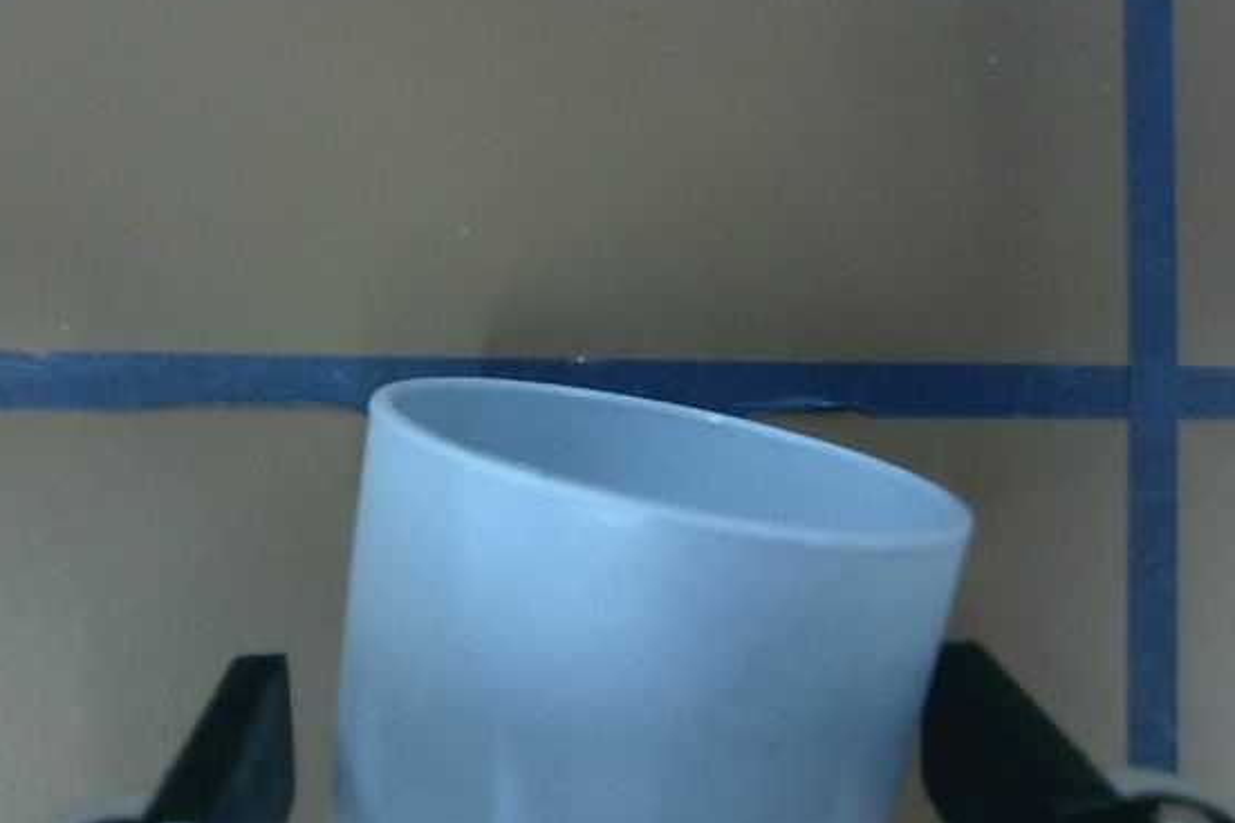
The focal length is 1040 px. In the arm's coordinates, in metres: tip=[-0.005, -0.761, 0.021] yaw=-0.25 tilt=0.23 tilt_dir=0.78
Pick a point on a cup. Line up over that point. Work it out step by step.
Cup: pixel (653, 653)
Spot straight below the gripper: (600, 672)
Gap right in the image ≈ -0.003 m
Gap up in the image ≈ 0.015 m
Image right, in the arm's axes = (cos(yaw), sin(yaw)) = (cos(-0.25), sin(-0.25)) = (0.969, -0.247)
Image up, in the arm's axes = (-sin(yaw), cos(yaw)) = (0.247, 0.969)
Move = gap right * image right + gap up * image up = -0.003 * (0.969, -0.247) + 0.015 * (0.247, 0.969) = (0.001, 0.015) m
Target = tip + move = (-0.005, -0.761) + (0.001, 0.015) = (-0.004, -0.746) m
Distance to move = sqrt(0.001^2 + 0.015^2) = 0.015 m
Lined up before the move (within 0.02 m)? 0.015 < 0.02, so yes
